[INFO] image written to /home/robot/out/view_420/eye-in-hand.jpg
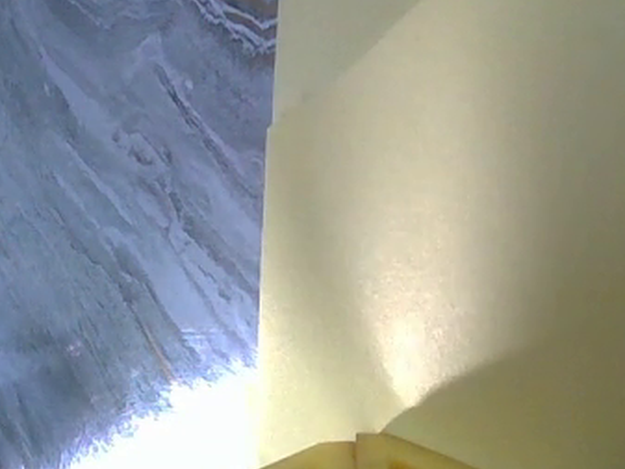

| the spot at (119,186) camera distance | 5.1 in |
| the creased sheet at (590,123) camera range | 2.2 in |
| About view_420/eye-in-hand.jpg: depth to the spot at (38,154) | 6.2 in |
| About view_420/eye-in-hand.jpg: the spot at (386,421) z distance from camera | 3.6 in |
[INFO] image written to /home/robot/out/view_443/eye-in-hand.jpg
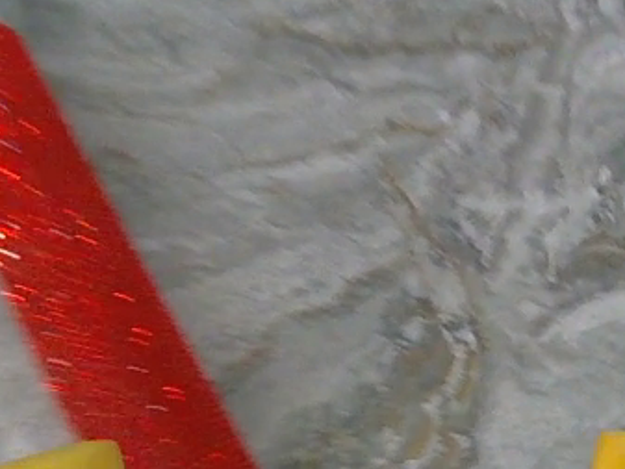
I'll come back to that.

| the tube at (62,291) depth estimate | 7.7 in |
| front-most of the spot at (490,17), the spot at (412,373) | The spot at (412,373) |
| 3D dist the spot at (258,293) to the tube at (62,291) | 2.6 in |
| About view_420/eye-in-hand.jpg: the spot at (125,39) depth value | 4.4 in |
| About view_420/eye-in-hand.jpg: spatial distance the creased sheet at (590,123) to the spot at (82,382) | 6.1 in |
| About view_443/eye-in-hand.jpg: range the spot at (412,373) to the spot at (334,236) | 2.1 in |
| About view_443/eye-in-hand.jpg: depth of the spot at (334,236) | 9.8 in |
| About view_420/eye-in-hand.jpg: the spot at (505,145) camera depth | 2.5 in |
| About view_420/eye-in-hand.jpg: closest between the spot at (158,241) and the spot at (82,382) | The spot at (158,241) |
